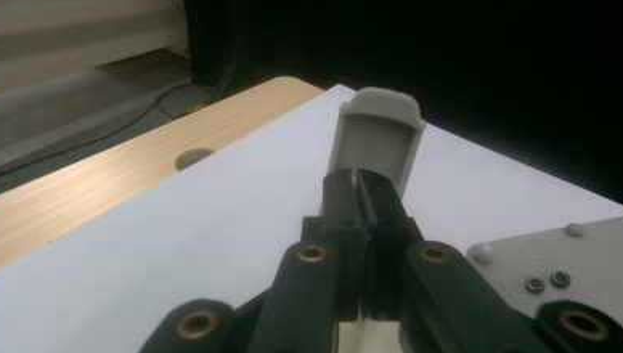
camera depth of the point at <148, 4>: 58 inches.
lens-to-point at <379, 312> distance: 3 inches.
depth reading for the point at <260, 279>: 11 inches.
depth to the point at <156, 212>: 12 inches.
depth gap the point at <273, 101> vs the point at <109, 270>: 10 inches.
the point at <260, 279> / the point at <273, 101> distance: 12 inches.
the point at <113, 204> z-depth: 13 inches.
